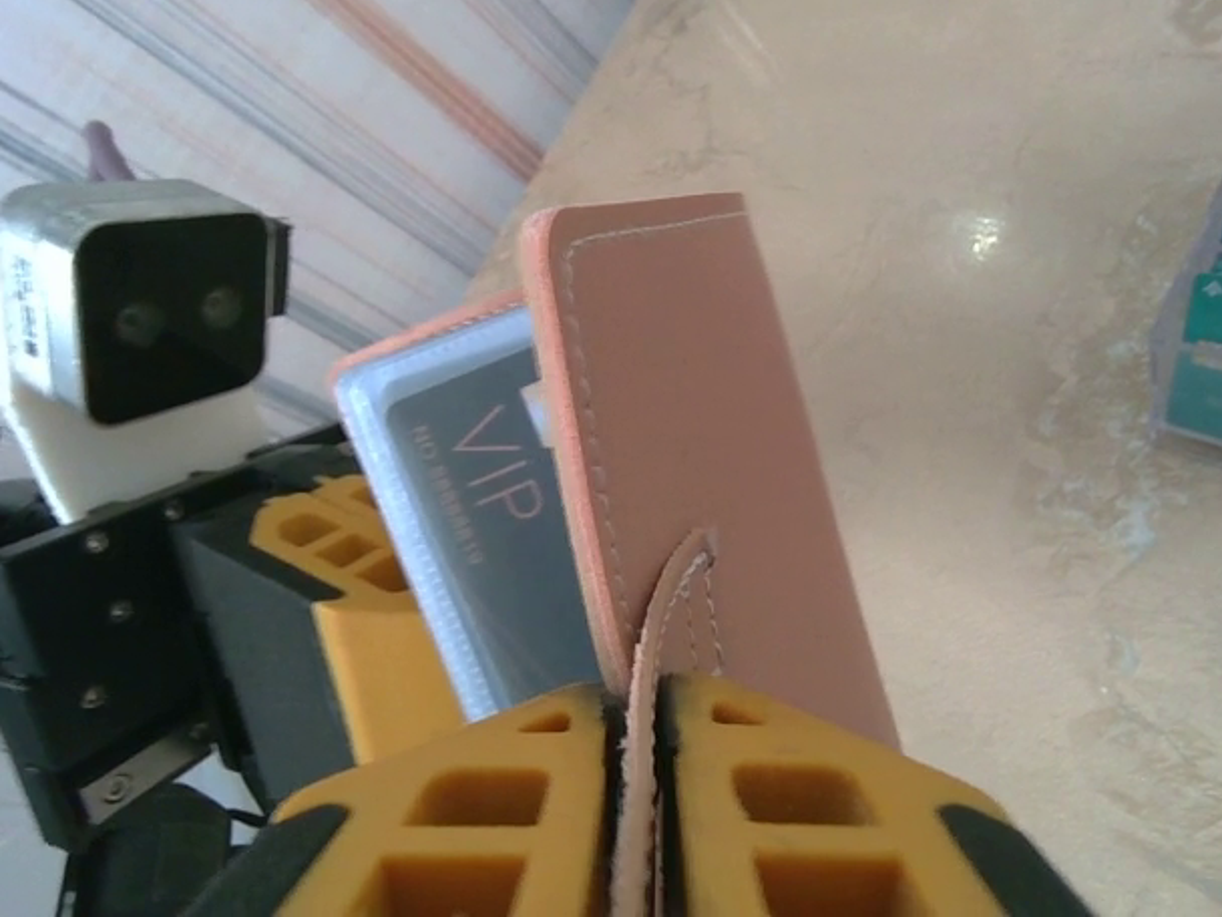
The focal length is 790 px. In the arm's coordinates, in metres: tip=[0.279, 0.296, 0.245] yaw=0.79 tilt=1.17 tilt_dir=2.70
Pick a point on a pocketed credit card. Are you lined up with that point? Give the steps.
Pocketed credit card: pixel (483, 535)
Going straight down, the gripper lands at: (1109, 863)
Offset right in the image ≈ -0.025 m
Offset up in the image ≈ 0.028 m
Image right, in the arm's axes = (cos(yaw), sin(yaw)) = (cos(0.79), sin(0.79)) = (0.704, 0.710)
Image up, in the arm's axes = (-sin(yaw), cos(yaw)) = (-0.710, 0.704)
Move = offset right · image right + offset up · image up = -0.025 · (0.704, 0.710) + 0.028 · (-0.710, 0.704) = (-0.037, 0.002) m
Goal = tip + move = (0.279, 0.296) + (-0.037, 0.002) = (0.242, 0.298) m
Length of the move = √((-0.037)² + 0.002²) = 0.037 m
Lined up (within 0.02 m)? 0.037 ≥ 0.02, so no
